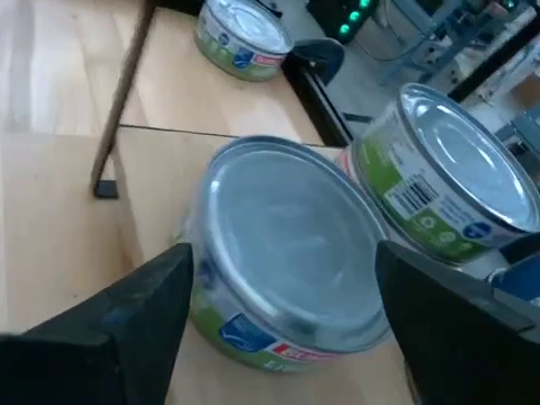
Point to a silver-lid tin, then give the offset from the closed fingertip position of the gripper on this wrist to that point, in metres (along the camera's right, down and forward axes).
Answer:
[287, 264], offset (0.002, 0.002, 0.010)

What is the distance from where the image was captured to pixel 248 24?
1.036 ft

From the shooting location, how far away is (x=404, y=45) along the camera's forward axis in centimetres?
306.3

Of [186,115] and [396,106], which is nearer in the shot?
[396,106]

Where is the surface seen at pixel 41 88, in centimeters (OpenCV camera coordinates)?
(-13.4, -6.7, 20.5)

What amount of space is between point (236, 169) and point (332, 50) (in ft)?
0.979

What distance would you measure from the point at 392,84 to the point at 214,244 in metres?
3.056

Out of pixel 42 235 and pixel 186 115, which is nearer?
pixel 42 235

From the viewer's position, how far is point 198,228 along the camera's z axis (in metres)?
0.116

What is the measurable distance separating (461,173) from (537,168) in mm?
2851

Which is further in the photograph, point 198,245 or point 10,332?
point 10,332

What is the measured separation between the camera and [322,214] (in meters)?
0.143

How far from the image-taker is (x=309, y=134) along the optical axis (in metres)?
0.328

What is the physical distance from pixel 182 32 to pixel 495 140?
26.1 centimetres

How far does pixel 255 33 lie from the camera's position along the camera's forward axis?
314 mm

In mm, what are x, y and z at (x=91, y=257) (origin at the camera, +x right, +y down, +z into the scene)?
(-83, 26, 166)

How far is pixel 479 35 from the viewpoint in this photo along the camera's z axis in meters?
3.172

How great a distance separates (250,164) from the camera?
13.8 cm

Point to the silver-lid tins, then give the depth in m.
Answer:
(450,179), 0.146 m
